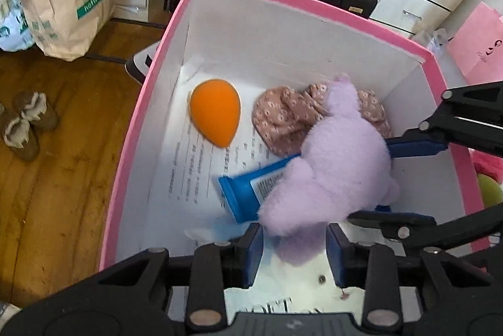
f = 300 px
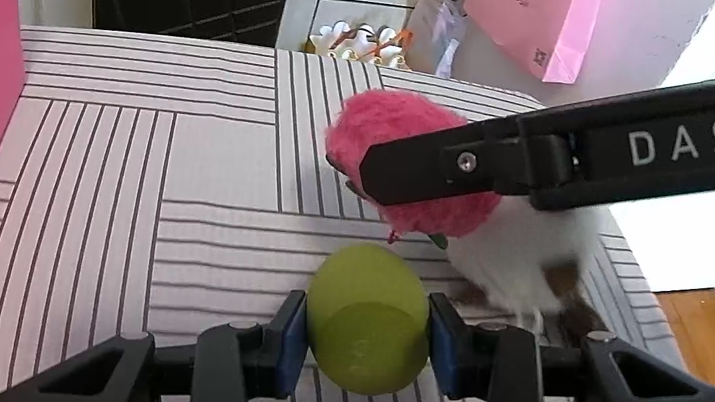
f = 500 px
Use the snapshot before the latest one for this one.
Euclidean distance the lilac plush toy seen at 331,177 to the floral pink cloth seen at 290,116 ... 9.7 cm
